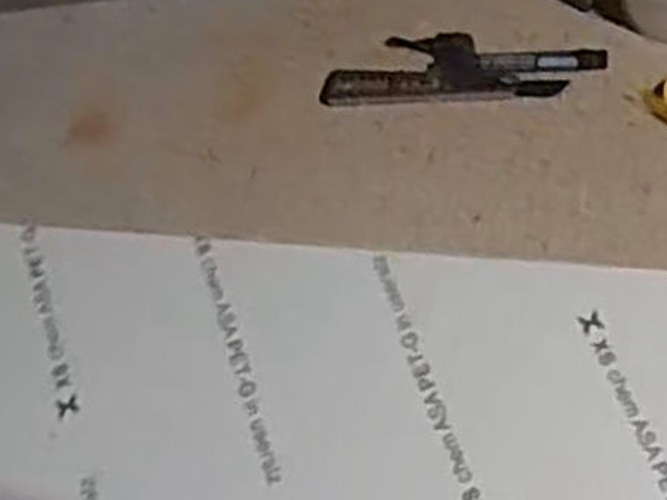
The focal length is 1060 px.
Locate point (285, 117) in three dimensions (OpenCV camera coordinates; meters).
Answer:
(-0.031, -0.099, 0.830)

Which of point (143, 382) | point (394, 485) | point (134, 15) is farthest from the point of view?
point (134, 15)

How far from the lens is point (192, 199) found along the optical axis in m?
0.800

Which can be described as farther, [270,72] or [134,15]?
[134,15]

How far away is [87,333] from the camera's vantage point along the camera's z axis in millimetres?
624

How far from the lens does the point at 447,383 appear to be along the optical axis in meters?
0.550

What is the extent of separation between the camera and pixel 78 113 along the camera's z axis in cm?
90.2

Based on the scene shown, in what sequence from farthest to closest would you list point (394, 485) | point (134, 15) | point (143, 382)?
1. point (134, 15)
2. point (143, 382)
3. point (394, 485)

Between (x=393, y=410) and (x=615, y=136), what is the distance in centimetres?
30.0

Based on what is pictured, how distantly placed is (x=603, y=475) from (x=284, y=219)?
0.333 meters

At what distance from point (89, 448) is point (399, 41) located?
40.8 centimetres

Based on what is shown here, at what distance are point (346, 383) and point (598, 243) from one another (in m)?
0.216

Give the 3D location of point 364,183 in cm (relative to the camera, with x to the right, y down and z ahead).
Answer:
(2.5, -4.7, 77.0)

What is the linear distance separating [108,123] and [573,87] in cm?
36.2

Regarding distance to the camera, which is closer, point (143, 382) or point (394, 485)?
point (394, 485)

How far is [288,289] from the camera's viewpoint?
598 mm

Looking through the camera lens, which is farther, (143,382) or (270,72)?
(270,72)

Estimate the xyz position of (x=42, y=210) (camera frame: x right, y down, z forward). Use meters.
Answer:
(-0.197, -0.027, 0.820)

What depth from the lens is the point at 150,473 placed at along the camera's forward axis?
1.872ft

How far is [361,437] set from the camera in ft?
1.808

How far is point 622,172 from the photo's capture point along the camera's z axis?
0.717m

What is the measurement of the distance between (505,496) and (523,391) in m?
0.054

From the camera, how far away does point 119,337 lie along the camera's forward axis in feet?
2.021
